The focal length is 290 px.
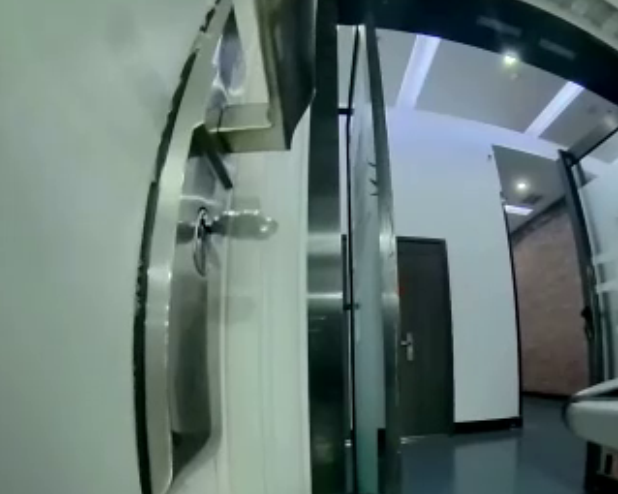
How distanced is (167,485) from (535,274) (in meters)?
5.872

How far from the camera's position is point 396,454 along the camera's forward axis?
0.435 metres

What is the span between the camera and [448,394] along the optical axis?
2730mm

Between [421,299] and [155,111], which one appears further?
[421,299]

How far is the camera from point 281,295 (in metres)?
0.243

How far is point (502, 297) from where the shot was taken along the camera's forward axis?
3.161 m

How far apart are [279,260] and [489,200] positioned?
14.161 feet

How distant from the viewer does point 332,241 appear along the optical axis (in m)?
0.534

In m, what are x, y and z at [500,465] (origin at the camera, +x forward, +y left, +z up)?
(1.541, -1.515, -1.636)

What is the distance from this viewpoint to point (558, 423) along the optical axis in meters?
2.310

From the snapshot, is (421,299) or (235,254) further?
(421,299)

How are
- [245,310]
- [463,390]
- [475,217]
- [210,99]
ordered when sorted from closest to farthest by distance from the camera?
[210,99]
[245,310]
[463,390]
[475,217]

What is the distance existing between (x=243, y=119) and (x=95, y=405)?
0.535ft

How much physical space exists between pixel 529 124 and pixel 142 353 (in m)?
5.602

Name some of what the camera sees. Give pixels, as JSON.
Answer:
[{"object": "key", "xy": [237, 223]}]

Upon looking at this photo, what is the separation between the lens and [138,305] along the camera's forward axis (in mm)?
116

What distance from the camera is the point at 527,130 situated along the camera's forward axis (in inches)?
161.92

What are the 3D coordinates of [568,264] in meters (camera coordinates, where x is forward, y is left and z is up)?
(3.827, -4.221, 0.016)
